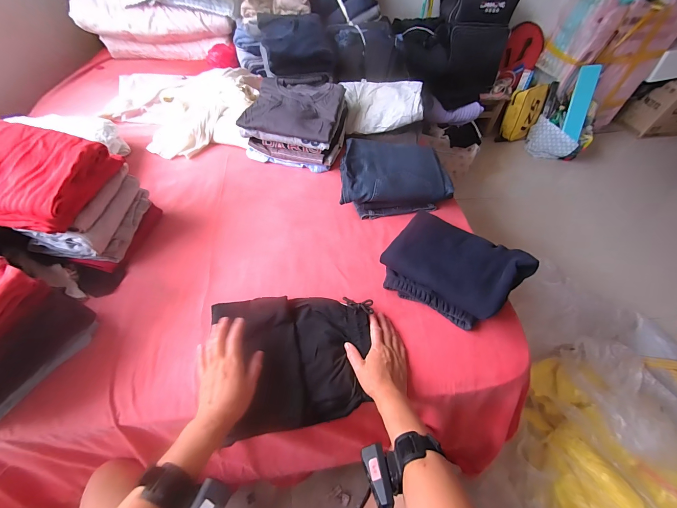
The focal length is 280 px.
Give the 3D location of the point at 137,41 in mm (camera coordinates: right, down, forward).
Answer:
(-845, -894, 1202)

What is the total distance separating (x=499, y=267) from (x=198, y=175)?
806 mm

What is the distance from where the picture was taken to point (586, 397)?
0.896 metres

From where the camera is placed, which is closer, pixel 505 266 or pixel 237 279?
pixel 505 266

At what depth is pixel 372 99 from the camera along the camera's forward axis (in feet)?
3.016

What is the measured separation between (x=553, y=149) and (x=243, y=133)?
204.6 centimetres

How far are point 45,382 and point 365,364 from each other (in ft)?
1.791

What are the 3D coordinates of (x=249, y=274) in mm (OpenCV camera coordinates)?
(-198, 45, 632)

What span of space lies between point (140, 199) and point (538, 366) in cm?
137.4

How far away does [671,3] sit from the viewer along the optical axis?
1589mm

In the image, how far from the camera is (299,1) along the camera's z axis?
102.5cm

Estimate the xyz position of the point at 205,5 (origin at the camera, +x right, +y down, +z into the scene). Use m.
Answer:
(-0.538, -1.006, 1.157)

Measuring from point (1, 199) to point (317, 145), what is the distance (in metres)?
0.616

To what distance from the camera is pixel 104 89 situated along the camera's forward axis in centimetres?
108.1

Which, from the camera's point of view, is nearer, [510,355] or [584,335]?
[510,355]

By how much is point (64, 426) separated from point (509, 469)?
1056 millimetres

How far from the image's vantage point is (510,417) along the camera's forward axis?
23.05 inches

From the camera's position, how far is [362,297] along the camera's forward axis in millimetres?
606

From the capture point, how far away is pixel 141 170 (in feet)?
2.657

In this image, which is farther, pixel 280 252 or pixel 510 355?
pixel 280 252

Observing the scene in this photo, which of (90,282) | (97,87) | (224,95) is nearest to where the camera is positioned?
(90,282)

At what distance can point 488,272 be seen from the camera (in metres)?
0.560

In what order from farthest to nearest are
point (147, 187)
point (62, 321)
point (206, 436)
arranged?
point (147, 187) → point (62, 321) → point (206, 436)
